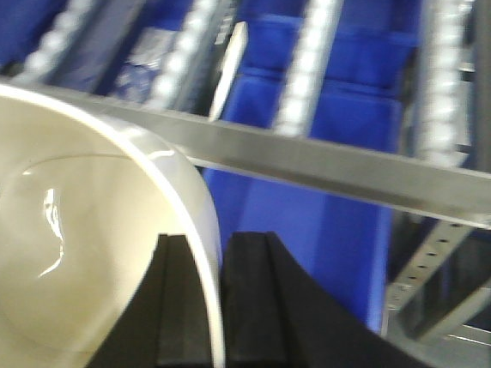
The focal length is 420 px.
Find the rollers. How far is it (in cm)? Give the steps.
Location: (313, 41)
Endpoints: (297, 40), (331, 49)
Span in the image = √((331 − 297)² + (49 − 40)²) = 35 px
True span ≈ 4.6 cm
Depth = focal length × true span / span in the image = 420 × 4.6 / 35 = 55.2 cm
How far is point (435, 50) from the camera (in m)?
0.512
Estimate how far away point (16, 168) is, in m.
0.163
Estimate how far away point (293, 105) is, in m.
0.472
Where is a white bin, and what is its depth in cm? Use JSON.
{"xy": [53, 213], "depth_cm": 17.2}
